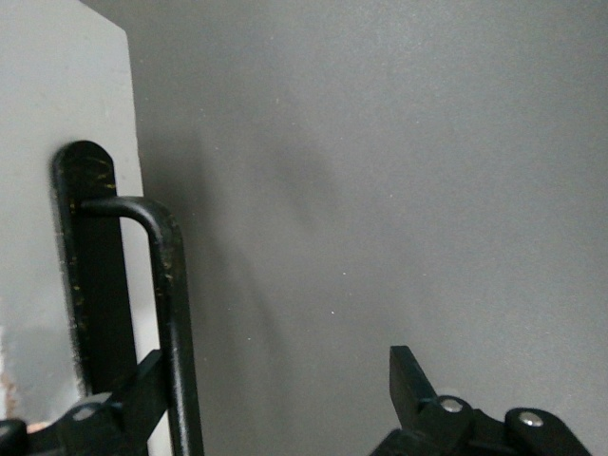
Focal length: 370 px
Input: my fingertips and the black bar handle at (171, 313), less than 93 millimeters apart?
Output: yes
